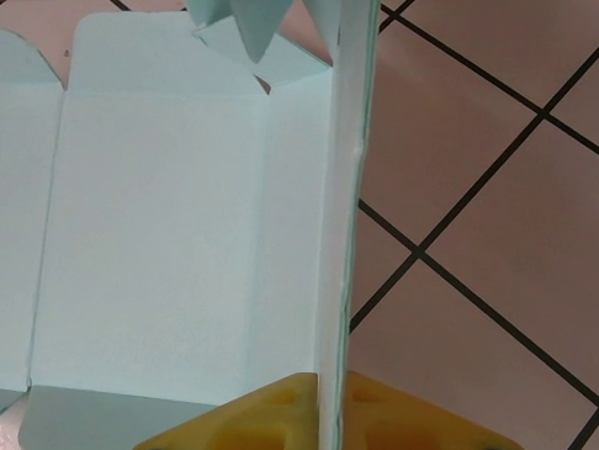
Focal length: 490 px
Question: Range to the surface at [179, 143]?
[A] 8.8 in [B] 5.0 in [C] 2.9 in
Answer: A

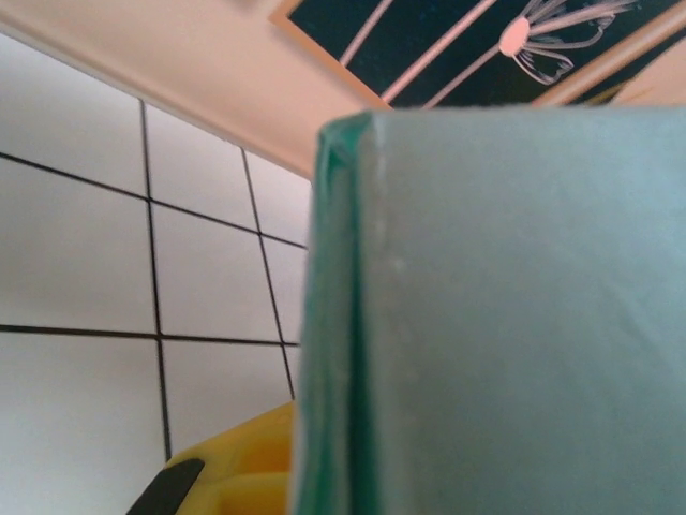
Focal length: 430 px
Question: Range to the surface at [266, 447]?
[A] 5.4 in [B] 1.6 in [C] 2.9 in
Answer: C

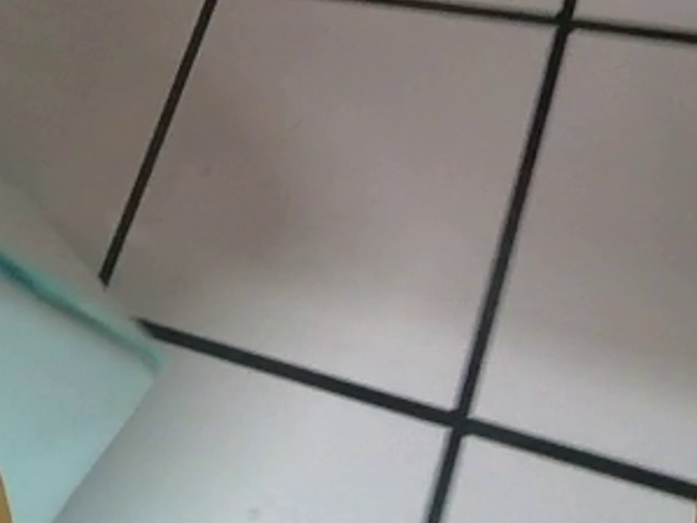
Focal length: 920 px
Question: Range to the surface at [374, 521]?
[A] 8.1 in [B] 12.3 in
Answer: A

